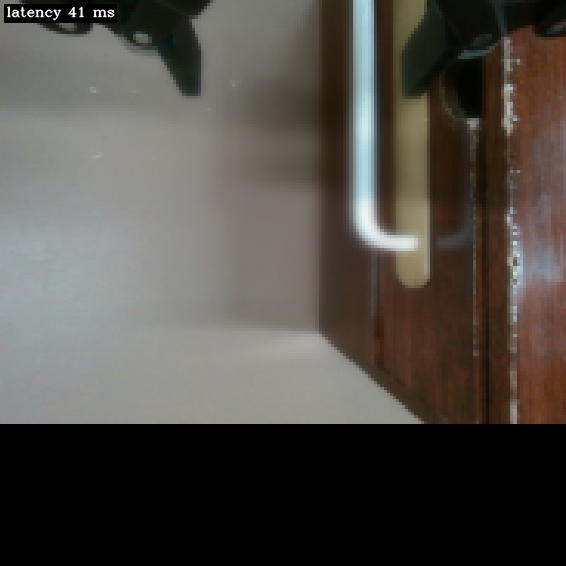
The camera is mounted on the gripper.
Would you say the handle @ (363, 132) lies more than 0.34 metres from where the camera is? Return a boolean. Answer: False
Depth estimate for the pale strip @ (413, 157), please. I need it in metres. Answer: About 0.179 metres
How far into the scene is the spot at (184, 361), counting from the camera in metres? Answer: About 0.297 metres
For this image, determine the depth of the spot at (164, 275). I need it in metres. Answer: About 0.297 metres
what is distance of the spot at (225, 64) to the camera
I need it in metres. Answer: About 0.319 metres
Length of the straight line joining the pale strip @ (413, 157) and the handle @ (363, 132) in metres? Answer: About 0.030 metres
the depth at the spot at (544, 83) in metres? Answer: About 0.134 metres
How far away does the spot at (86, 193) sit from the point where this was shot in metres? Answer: About 0.284 metres
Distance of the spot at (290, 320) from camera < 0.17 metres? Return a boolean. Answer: False
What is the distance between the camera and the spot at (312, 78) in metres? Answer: About 0.340 metres
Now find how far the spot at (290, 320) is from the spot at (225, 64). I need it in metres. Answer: About 0.248 metres
